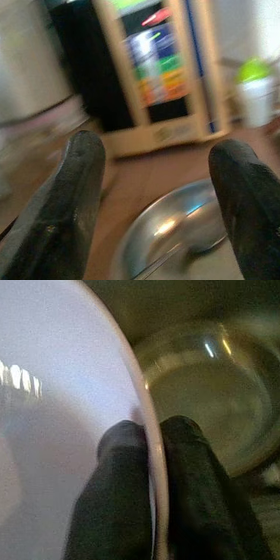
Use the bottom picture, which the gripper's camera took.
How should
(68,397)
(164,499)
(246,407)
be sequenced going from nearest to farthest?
1. (164,499)
2. (68,397)
3. (246,407)

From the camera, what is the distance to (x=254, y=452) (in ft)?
0.790

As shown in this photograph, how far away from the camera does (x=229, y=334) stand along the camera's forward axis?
0.295 m

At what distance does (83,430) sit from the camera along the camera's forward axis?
0.383 ft

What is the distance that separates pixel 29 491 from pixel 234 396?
0.209 meters

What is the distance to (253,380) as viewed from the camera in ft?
0.906

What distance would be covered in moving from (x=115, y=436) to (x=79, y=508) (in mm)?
23

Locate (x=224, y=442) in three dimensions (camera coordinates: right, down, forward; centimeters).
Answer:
(6.9, 1.9, 25.8)

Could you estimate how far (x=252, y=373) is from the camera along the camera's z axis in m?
0.279

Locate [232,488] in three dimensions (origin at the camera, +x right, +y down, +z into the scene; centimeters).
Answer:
(1.9, 1.4, 6.4)

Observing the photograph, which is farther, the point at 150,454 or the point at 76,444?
the point at 76,444

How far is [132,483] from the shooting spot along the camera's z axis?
0.064 meters

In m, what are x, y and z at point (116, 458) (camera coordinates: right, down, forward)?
(-0.005, 0.009, 0.070)

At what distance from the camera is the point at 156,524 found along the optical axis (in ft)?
0.218

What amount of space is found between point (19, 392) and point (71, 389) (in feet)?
0.084

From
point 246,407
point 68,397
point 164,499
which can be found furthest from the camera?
point 246,407

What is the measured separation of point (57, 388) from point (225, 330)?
0.224 m

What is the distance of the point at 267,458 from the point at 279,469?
0.038 feet

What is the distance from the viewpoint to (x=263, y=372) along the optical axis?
275mm

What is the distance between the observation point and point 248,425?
0.259 meters

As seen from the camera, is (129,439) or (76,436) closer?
(129,439)

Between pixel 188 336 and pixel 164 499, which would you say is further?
pixel 188 336

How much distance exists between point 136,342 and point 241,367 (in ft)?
0.342
